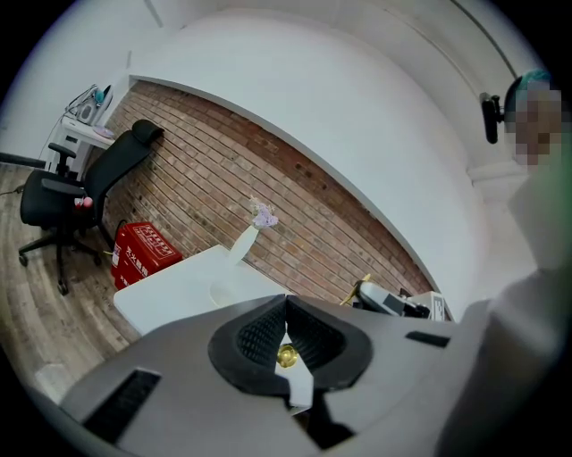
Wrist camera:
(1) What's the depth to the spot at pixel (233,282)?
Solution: 51.6 cm
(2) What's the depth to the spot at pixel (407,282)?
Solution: 88.9 cm
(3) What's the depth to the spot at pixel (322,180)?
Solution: 76.8 cm
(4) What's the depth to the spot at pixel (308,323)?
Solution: 7.7 cm
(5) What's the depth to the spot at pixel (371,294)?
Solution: 16.6 cm
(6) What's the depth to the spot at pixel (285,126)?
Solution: 59.2 cm
